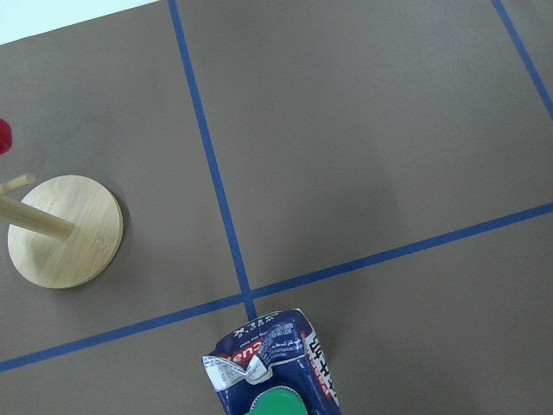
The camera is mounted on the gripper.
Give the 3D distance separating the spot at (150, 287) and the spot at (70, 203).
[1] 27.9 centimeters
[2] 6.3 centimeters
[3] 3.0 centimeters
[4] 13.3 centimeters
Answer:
[4] 13.3 centimeters
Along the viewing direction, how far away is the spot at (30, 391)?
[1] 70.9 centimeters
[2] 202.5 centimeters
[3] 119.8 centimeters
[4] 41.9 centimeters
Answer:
[4] 41.9 centimeters
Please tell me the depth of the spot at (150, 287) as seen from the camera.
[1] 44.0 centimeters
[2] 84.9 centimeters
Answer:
[1] 44.0 centimeters
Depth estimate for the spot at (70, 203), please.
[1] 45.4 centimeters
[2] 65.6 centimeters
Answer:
[1] 45.4 centimeters
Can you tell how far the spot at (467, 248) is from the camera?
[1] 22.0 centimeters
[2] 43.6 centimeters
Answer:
[2] 43.6 centimeters
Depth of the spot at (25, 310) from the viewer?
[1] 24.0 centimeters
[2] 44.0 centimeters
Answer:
[2] 44.0 centimeters
